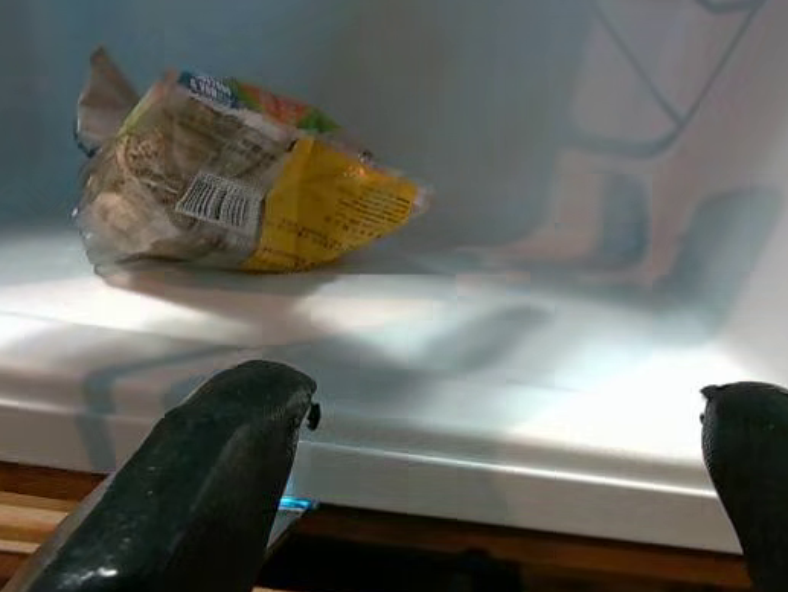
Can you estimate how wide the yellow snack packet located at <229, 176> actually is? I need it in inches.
around 2.8 inches
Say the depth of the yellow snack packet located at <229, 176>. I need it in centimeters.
around 22.5 centimeters
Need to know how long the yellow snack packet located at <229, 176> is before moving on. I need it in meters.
around 0.108 meters
